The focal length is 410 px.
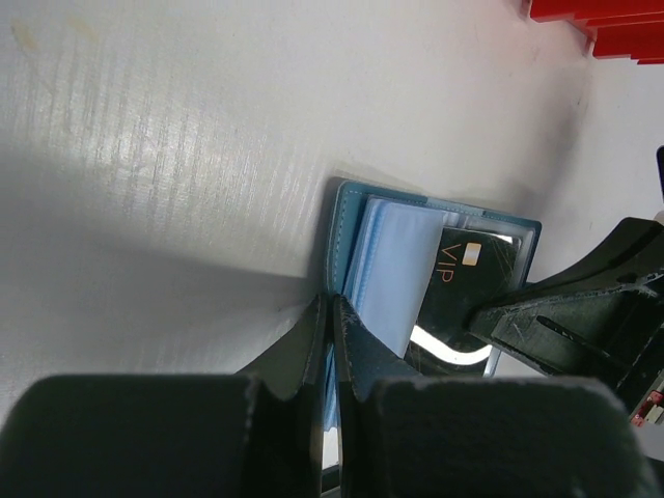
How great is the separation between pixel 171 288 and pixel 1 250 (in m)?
0.039

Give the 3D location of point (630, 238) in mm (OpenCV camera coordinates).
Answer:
(162, -10, 220)

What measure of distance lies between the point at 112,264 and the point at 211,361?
4.6cm

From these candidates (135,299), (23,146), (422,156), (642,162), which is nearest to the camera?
(23,146)

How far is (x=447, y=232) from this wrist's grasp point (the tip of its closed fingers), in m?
0.066

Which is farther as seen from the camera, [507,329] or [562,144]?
[562,144]

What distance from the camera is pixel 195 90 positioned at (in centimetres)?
10.2

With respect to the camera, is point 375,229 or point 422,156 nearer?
point 375,229

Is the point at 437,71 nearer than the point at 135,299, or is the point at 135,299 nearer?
the point at 135,299

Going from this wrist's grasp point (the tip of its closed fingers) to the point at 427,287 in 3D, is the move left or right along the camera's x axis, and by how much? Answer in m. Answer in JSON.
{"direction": "right", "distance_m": 0.043}

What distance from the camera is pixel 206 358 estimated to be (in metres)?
0.129

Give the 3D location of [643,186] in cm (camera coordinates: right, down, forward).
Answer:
(34.4, -7.7, 44.9)

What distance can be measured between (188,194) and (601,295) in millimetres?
197

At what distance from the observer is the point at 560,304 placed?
0.205 m

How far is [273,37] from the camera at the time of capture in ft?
0.364

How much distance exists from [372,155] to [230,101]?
0.060 m

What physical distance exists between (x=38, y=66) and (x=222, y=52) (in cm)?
4.1

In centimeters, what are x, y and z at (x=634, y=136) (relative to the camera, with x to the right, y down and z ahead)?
(27.3, -10.9, 36.8)

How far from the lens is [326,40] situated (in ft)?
0.402

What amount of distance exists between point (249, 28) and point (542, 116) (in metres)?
0.192

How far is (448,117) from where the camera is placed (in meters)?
0.175

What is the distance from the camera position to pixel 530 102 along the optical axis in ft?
0.718

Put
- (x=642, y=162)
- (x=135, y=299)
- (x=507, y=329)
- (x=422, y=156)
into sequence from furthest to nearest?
(x=642, y=162) → (x=507, y=329) → (x=422, y=156) → (x=135, y=299)

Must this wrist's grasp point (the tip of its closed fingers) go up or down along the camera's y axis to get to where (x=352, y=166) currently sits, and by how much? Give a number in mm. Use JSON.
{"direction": "up", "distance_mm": 49}

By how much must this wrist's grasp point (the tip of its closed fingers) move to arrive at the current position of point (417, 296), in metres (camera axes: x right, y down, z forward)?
(0.038, 0.001, 0.031)

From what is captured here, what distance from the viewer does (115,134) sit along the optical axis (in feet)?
0.304

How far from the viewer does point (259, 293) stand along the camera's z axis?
0.135m
